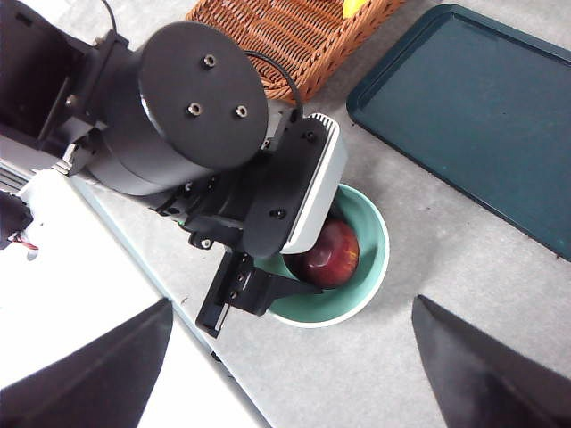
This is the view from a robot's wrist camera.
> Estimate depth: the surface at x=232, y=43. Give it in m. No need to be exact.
about 0.16 m
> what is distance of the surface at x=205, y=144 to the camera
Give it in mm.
about 155 mm
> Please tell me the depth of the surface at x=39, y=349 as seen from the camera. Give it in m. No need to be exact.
about 0.43 m
